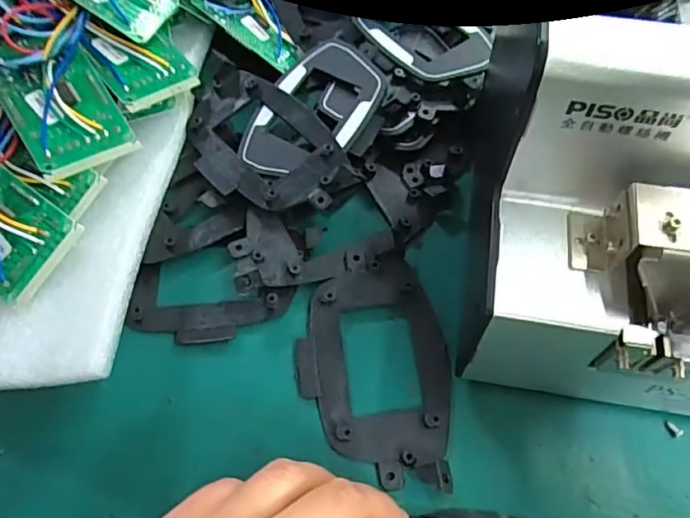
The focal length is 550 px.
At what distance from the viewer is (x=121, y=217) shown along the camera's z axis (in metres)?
0.276

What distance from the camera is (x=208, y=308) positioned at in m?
0.285

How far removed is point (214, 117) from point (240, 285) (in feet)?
0.366

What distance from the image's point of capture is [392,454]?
24.7 centimetres

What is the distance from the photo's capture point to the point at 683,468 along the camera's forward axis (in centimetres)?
24.3

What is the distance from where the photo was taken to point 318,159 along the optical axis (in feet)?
1.010

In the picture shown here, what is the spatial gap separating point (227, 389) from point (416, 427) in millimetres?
91

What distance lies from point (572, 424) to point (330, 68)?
0.790 feet

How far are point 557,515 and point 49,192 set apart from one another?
0.286 m

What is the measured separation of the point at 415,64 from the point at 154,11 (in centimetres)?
15.6

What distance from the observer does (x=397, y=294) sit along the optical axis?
0.285 meters

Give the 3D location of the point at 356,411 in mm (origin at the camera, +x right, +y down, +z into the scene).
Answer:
(5, 71, 257)

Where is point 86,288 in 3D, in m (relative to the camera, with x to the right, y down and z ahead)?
(-0.118, 0.013, 0.255)

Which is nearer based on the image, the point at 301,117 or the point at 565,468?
the point at 565,468

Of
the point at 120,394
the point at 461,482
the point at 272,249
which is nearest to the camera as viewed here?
the point at 461,482

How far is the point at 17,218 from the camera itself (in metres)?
0.278

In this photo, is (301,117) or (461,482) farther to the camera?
(301,117)

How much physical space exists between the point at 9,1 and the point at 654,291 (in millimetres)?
341

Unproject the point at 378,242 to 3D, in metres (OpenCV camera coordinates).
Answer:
(0.018, -0.009, 0.296)

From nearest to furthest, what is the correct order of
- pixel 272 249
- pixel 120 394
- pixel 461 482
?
pixel 461 482
pixel 120 394
pixel 272 249

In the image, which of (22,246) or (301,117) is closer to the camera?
(22,246)

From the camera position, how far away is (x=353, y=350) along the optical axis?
0.272 meters

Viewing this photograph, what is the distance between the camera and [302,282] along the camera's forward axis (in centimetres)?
28.7
